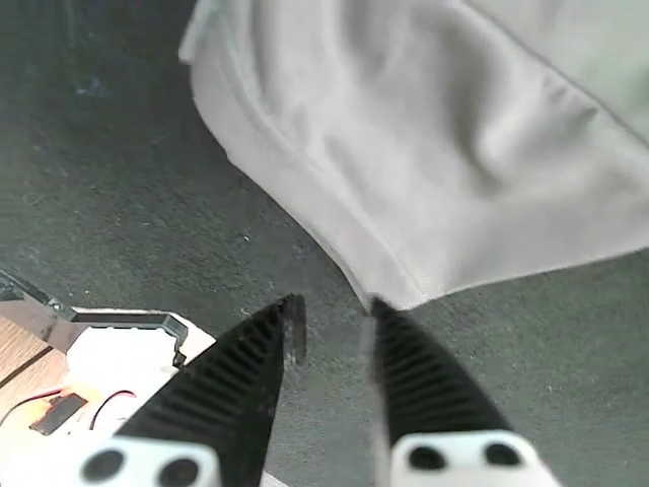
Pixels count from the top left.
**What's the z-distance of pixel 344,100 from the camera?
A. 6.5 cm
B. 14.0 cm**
B

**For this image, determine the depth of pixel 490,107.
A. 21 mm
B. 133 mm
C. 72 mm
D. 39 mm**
B

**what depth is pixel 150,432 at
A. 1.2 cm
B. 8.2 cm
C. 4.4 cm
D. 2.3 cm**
B

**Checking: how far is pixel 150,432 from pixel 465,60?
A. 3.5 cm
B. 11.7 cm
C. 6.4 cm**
B

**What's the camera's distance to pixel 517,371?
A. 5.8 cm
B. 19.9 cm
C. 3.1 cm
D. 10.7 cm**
B

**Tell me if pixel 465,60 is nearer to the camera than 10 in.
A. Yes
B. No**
A

